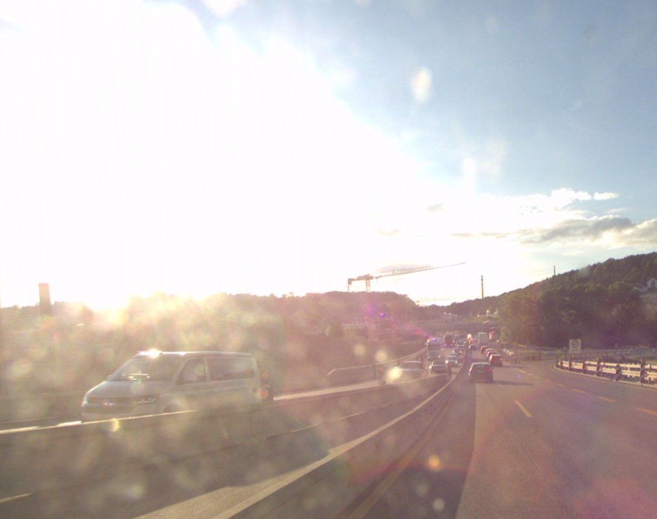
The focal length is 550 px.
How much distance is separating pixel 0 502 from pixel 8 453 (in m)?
0.56

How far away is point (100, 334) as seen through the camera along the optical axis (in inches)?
1683

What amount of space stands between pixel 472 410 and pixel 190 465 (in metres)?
10.3

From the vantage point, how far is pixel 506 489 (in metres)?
6.03

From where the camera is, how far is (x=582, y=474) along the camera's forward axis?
6551 millimetres

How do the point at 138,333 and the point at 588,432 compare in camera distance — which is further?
the point at 138,333

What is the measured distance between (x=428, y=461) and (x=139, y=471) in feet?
14.4

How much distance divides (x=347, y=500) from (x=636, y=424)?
29.9 feet

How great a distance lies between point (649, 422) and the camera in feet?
37.8

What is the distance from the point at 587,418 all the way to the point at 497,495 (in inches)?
355

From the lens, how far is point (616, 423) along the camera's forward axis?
38.6 feet

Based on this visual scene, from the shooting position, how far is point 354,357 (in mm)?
77819

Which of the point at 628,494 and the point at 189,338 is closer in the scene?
the point at 628,494

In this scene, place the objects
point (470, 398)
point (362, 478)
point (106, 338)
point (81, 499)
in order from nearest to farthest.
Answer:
point (362, 478), point (81, 499), point (470, 398), point (106, 338)

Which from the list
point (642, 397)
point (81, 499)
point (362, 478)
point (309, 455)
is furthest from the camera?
point (642, 397)

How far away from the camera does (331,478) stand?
18.3ft

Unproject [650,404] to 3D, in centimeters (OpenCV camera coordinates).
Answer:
(1085, 465, 1624)

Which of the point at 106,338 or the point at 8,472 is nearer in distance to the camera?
the point at 8,472

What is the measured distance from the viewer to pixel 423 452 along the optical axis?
922 centimetres

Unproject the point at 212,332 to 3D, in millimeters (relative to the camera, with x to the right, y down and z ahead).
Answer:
(-7884, 5459, 43596)

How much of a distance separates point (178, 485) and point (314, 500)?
132 inches

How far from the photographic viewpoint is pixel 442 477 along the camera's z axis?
707 centimetres

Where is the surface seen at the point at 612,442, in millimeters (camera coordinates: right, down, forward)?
(5276, 3303, 9050)
